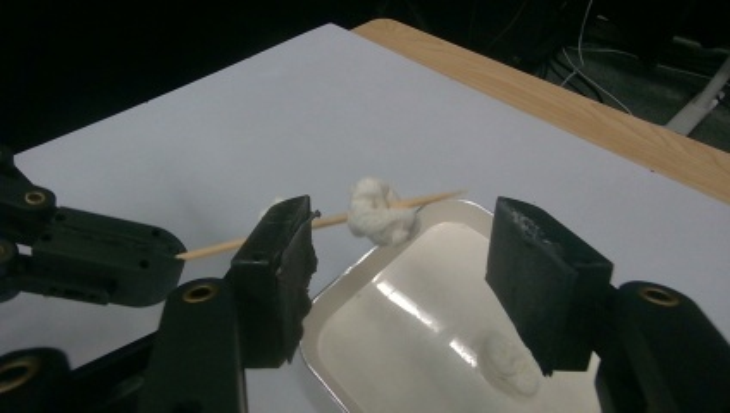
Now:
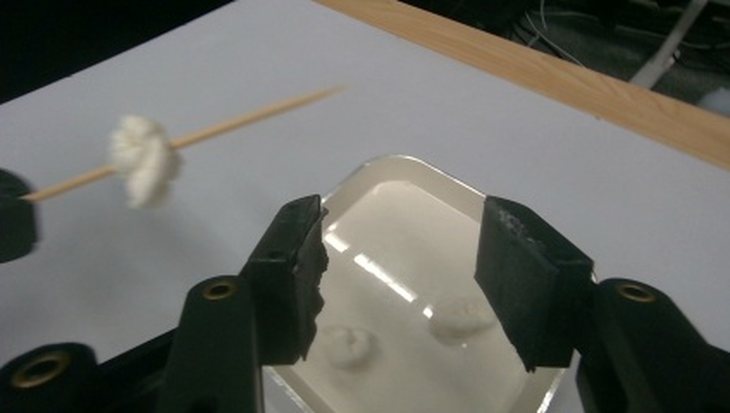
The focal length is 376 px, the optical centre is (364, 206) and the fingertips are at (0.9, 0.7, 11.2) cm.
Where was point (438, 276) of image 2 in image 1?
[477, 311]
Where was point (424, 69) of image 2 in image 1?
[476, 113]
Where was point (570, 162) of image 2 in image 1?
[625, 214]
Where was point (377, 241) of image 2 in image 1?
[423, 280]
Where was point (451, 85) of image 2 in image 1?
[503, 129]
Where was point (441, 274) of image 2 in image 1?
[482, 310]
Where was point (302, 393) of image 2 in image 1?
out of view
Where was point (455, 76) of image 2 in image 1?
[507, 121]
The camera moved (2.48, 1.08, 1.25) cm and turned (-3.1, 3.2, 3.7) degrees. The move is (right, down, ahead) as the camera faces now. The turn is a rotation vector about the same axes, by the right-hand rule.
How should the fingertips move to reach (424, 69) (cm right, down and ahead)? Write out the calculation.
In image 1: (476, 113)
Lens distortion: small
Corrected for the turn = (476, 113) rotated by (3.1, -3.2, -3.7) degrees = (448, 86)
Parallax in x = 448 − 424 = 24 px
Pixels from centre = 448 − 364 = 84 px
Depth = (focal length × move right − pixels from centre × move ahead) / parallax = (376 × 2.48 − 84 × 1.25) / 24 = (932.48 − 105) / 24 = 827.48 / 24 = 34.5 cm
Right of the camera = (x − centre x) × depth / focal length = (424 − 364) × 34.5 / 376 = 5.5 cm
Down from the camera = (y − centre y) × depth / focal length = (69 − 206) × 34.5 / 376 = -12.6 cm
From the fingertips = (right, down, depth) − fingertips = (5.5, -12.6, 34.5) − (0.9, 0.7, 11.2) = (4.6, -13.3, 23.3) cm
Is that point where the fingertips would close? no
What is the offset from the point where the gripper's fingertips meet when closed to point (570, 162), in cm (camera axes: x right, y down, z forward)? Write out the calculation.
In image 1: (625, 214)
Lens distortion: small
Corrected for the turn = (625, 214) rotated by (3.1, -3.2, -3.7) degrees = (595, 178)
Parallax in x = 595 − 570 = 25 px
Pixels from centre = 595 − 364 = 231 px
Depth = (focal length × move right − pixels from centre × move ahead) / parallax = (376 × 2.48 − 231 × 1.25) / 25 = (932.48 − 288.75) / 25 = 643.73 / 25 = 25.7 cm
Right of the camera = (x − centre x) × depth / focal length = (570 − 364) × 25.7 / 376 = 14.1 cm
Down from the camera = (y − centre y) × depth / focal length = (162 − 206) × 25.7 / 376 = -3.0 cm
From the fingertips = (right, down, depth) − fingertips = (14.1, -3.0, 25.7) − (0.9, 0.7, 11.2) = (13.2, -3.7, 14.5) cm
Is that point where the fingertips would close? no
